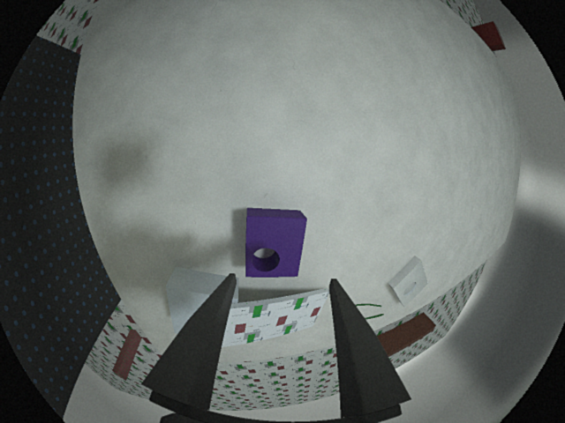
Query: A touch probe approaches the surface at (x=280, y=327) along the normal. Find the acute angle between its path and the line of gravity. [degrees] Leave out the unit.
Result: 17
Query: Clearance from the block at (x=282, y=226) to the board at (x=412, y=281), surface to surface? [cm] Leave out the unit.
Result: 18.1
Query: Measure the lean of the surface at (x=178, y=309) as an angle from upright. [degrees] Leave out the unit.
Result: 90
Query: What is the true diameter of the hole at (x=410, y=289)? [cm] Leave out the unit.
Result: 3.1
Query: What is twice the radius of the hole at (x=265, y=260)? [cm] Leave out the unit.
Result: 2.8
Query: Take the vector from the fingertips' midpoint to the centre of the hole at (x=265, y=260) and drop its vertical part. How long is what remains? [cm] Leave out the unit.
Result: 2.3
